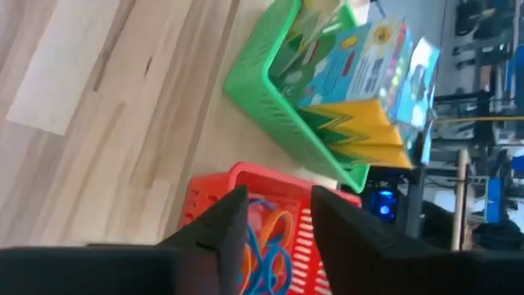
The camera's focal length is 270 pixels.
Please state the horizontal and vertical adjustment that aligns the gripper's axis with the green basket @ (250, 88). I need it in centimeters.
left: 1.8 centimeters, up: 3.2 centimeters

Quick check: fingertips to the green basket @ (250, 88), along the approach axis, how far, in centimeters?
around 8.0 centimeters

